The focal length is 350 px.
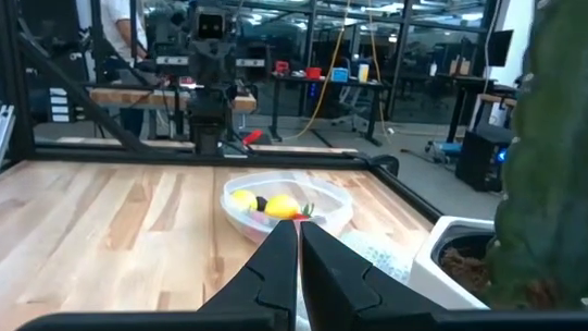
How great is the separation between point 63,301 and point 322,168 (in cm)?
56.5

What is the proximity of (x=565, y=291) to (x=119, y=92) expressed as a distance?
1.777m

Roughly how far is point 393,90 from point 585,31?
5138 millimetres

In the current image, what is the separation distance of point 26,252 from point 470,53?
16.266 ft

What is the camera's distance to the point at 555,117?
0.166 metres

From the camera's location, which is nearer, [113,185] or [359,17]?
[113,185]

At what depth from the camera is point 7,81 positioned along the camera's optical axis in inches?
23.96

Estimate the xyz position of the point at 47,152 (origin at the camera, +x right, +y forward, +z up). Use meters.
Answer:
(-0.488, 0.667, 0.025)

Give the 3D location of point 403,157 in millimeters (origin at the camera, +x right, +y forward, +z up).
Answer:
(1299, 4308, 95)

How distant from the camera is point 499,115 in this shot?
12.183 feet

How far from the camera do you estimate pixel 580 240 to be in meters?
0.175

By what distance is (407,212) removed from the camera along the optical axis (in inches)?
24.22

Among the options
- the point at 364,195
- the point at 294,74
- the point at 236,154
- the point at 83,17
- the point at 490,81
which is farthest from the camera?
the point at 294,74

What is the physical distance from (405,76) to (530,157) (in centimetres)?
511.8

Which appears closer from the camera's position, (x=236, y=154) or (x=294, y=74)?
(x=236, y=154)

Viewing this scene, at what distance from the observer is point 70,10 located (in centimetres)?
201.4

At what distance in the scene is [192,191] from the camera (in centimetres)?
60.4

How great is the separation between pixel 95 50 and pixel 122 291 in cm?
228.1

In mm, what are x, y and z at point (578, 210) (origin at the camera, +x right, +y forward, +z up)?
(134, 174, -21)

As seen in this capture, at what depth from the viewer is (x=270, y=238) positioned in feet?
0.300

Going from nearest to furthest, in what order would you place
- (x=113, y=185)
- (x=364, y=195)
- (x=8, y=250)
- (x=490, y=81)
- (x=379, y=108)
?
(x=8, y=250) → (x=113, y=185) → (x=364, y=195) → (x=490, y=81) → (x=379, y=108)

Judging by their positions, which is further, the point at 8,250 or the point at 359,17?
the point at 359,17

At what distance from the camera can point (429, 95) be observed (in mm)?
5089
